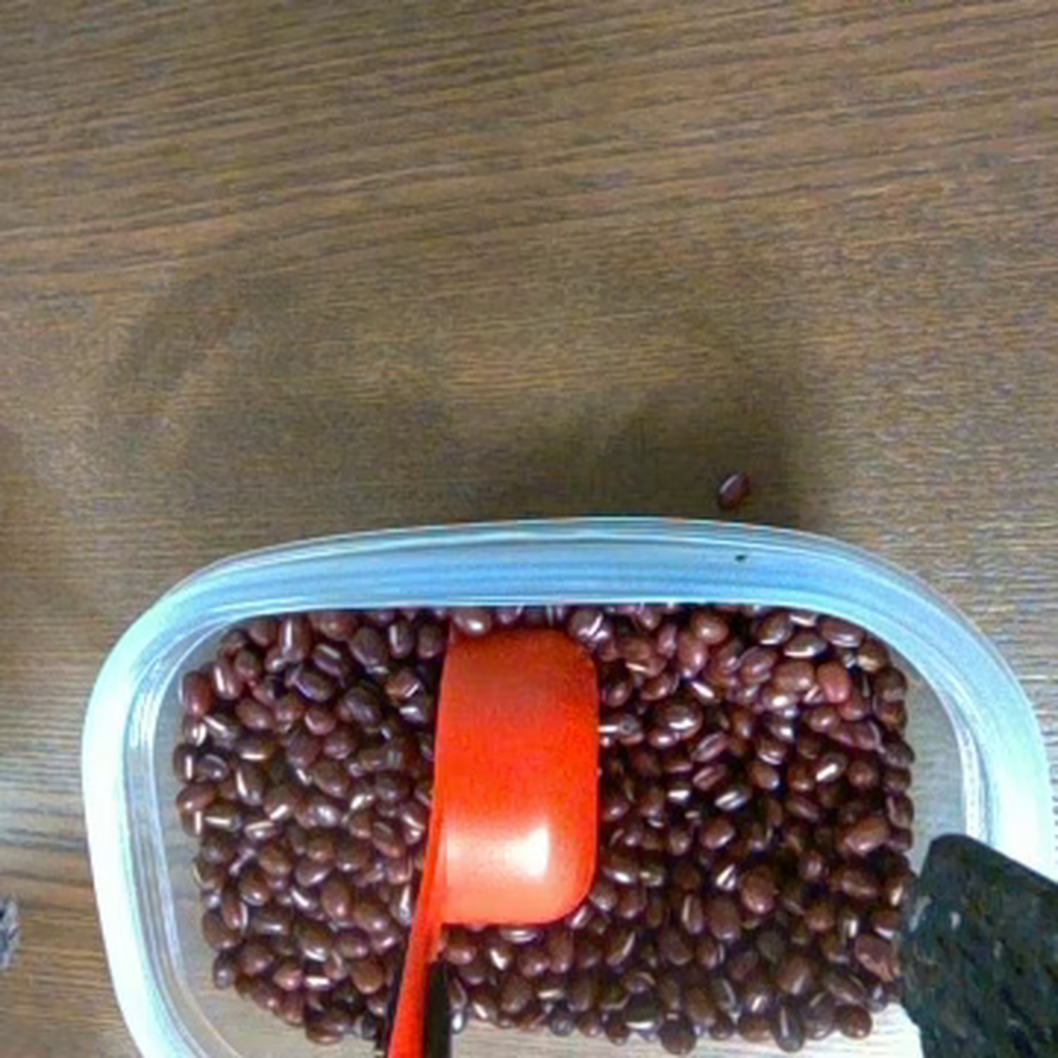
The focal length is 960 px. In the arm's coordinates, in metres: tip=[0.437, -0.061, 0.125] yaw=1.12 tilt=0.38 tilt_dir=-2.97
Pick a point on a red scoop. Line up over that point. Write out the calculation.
Red scoop: pixel (515, 771)
Where the gripper would land: (559, 679)
Error right in the picture ≈ -0.005 m
Error up in the picture ≈ -0.012 m
Picture right, in the arm's axes = (cos(yaw), sin(yaw)) = (cos(1.12), sin(1.12)) = (0.436, 0.900)
Picture up, in the arm's axes = (-sin(yaw), cos(yaw)) = (-0.900, 0.436)
Move = error right × picture right + error up × picture up = -0.005 × (0.436, 0.900) + (-0.012) × (-0.900, 0.436) = (0.009, -0.010) m
New position = tip + move = (0.437, -0.061) + (0.009, -0.010) = (0.446, -0.071) m
Distance to move = √(0.009² + (-0.010)²) = 0.013 m
Already lined up (within 0.02 m)? 0.013 < 0.02, so yes
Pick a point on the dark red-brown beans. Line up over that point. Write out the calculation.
Dark red-brown beans: pixel (765, 794)
Where the gripper would land: (559, 679)
Error right in the picture ≈ 0.036 m
Error up in the picture ≈ -0.026 m
Picture right, in the arm's axes = (cos(yaw), sin(yaw)) = (cos(1.12), sin(1.12)) = (0.436, 0.900)
Picture up, in the arm's axes = (-sin(yaw), cos(yaw)) = (-0.900, 0.436)
Move = error right × picture right + error up × picture up = 0.036 × (0.436, 0.900) + (-0.026) × (-0.900, 0.436) = (0.039, 0.021) m
New position = tip + move = (0.437, -0.061) + (0.039, 0.021) = (0.476, -0.040) m
Distance to move = √(0.039² + 0.021²) = 0.044 m
Already lined up (within 0.02 m)? 0.044 ≥ 0.02, so no
